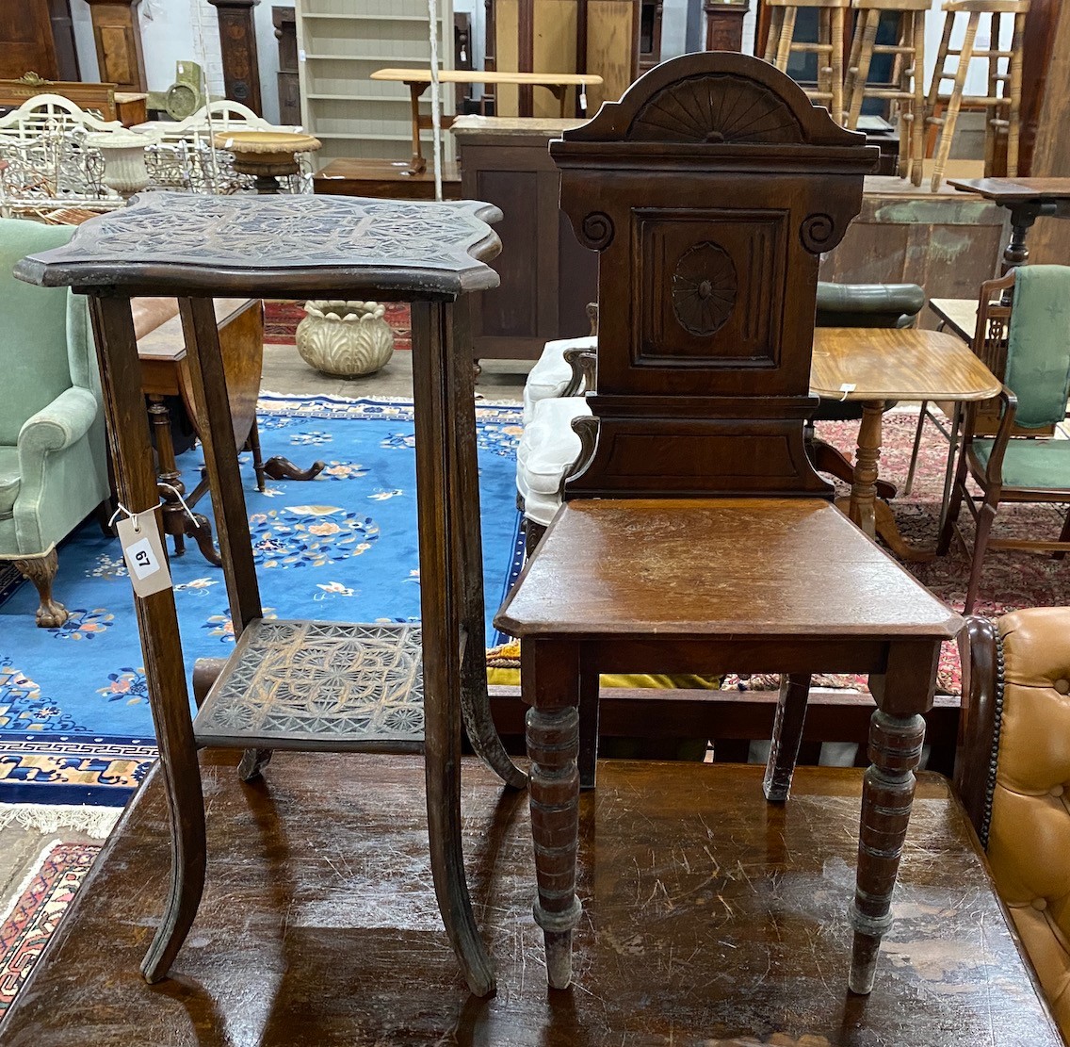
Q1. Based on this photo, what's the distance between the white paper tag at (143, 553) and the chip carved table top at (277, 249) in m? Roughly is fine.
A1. 0.3

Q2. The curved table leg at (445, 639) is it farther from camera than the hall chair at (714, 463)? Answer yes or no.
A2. no

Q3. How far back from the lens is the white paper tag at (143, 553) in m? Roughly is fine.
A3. 1.4

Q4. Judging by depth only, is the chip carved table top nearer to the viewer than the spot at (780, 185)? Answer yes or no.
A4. yes

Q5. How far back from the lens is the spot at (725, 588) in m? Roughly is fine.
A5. 1.4

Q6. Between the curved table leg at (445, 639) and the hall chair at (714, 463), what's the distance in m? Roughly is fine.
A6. 0.4

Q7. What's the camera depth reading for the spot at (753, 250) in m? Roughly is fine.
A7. 1.6

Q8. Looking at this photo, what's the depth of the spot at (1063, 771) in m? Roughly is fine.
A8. 1.6

